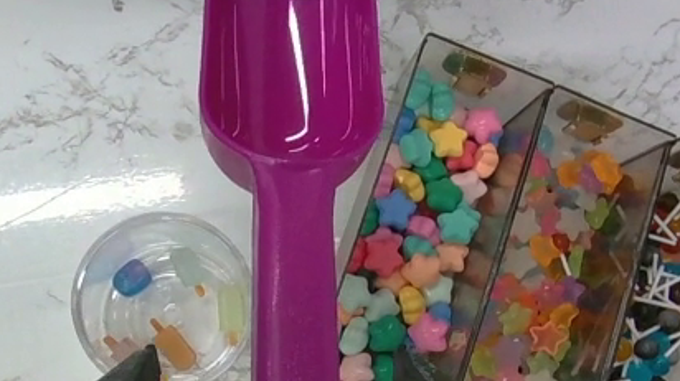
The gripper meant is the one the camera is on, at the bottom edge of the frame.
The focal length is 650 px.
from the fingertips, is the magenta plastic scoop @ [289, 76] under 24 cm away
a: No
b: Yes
b
